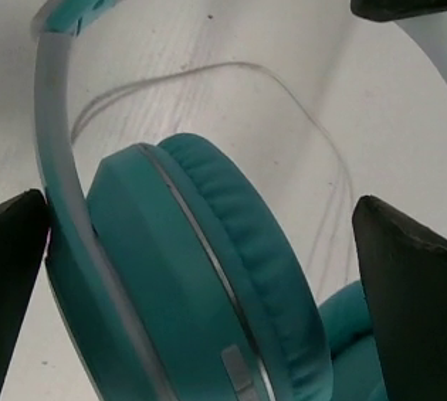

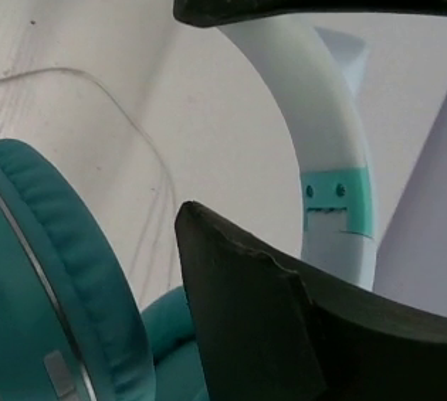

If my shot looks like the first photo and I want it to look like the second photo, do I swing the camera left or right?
Right.
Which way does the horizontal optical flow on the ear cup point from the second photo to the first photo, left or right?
Right.
